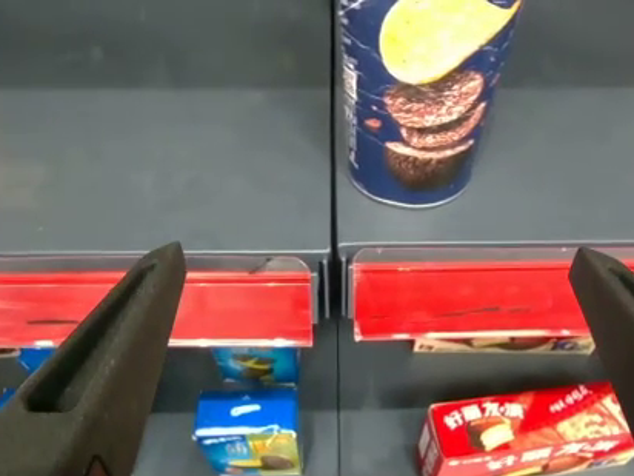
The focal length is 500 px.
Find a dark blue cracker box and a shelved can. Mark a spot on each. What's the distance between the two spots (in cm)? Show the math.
Dark blue cracker box: pixel (246, 425), depth ~ 47.8 cm
Shelved can: pixel (425, 46), depth ~ 20.5 cm
Gap in the image plane ~ 26.9 cm
Depth gap = 47.8 - 20.5 = 27.3 cm
Total distance = sqrt(gap in the image plane**2 + depth gap**2) = sqrt(26.9**2 + 27.3**2) = 38.3 cm
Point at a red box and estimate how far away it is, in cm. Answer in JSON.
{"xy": [510, 438], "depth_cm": 49.9}
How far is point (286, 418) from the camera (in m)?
0.483
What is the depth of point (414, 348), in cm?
66.2
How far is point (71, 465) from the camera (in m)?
0.071
